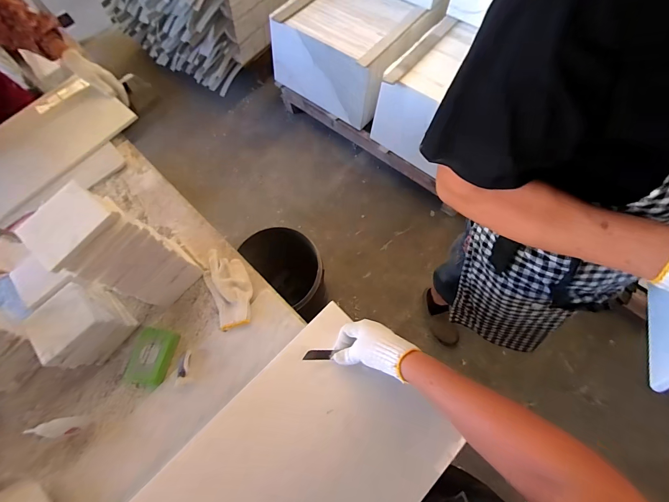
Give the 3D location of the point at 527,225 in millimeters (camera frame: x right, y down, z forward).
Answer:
(212, -28, 354)

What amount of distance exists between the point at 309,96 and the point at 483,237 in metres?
1.444

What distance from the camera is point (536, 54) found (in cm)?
24.5

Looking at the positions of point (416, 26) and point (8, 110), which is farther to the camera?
point (416, 26)

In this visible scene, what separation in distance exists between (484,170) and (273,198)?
1.468m

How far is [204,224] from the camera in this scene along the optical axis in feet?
2.388

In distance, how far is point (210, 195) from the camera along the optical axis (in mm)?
1675

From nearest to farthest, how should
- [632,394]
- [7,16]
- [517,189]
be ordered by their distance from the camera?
[517,189], [7,16], [632,394]

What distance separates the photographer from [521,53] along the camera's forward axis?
0.253 meters

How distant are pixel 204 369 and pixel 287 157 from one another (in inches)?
58.60

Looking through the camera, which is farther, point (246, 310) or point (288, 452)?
point (246, 310)

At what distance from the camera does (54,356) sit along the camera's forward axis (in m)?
0.532

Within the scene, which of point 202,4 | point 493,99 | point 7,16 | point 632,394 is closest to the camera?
point 493,99

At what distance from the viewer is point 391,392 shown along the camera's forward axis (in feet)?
1.738

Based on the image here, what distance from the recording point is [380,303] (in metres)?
1.467

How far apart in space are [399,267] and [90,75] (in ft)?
4.181

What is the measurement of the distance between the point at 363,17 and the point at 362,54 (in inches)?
7.67

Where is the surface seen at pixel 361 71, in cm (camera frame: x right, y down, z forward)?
(11.3, -76.3, 136.9)

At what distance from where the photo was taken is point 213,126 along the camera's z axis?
2.000m

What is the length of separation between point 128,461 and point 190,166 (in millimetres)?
1539

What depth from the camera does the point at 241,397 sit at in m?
0.516

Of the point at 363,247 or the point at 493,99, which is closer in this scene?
the point at 493,99

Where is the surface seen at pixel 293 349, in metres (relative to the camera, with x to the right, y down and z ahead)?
(-0.069, 0.165, 0.538)
